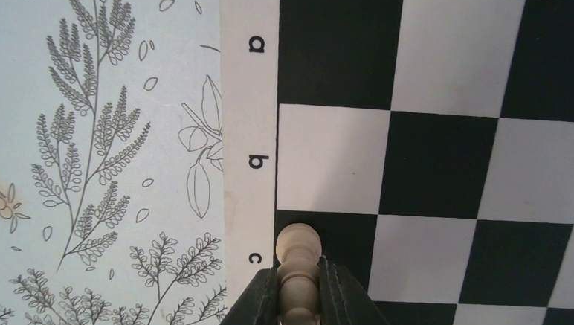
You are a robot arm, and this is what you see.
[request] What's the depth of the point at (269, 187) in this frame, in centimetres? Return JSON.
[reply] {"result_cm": 11.2}
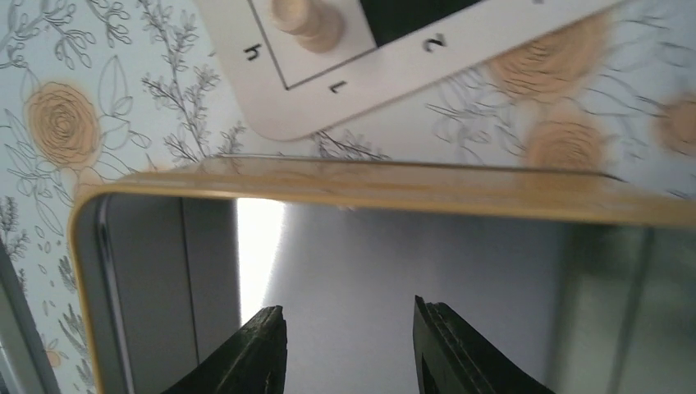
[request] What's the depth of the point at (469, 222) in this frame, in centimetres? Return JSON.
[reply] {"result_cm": 13.5}
